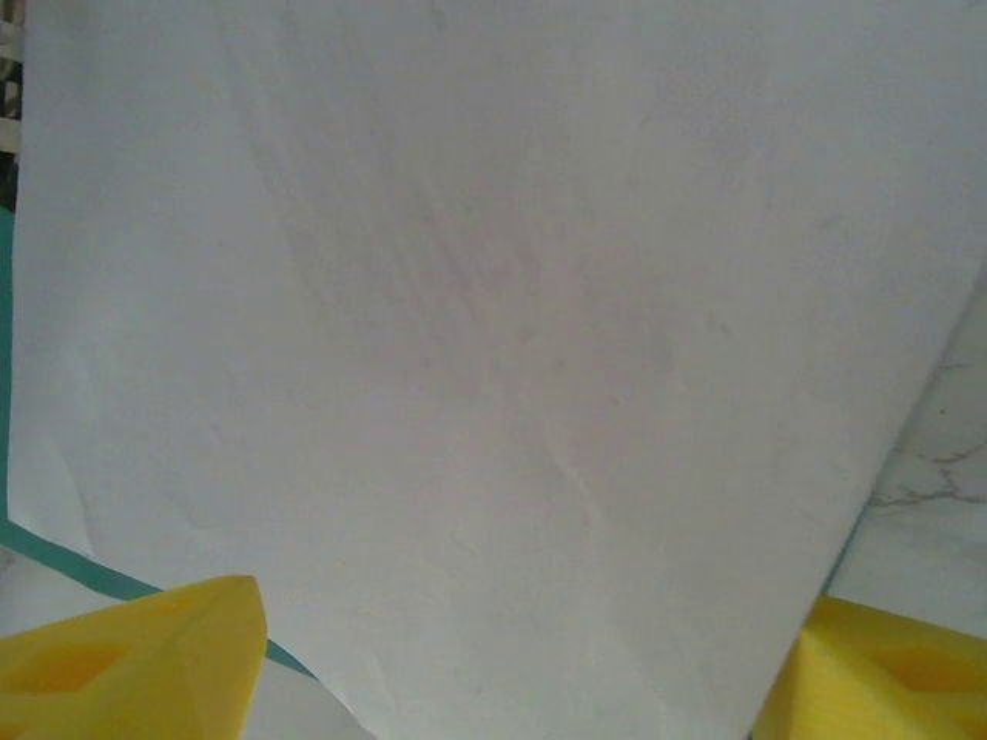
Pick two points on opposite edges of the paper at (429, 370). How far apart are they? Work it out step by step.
True size ~ 23.4 cm
Endpoints: (14, 370), (930, 370)
Size in pixels = 930 - 14 = 916 px
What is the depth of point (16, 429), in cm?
18.3
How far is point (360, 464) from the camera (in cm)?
15.4
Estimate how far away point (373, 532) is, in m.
0.16
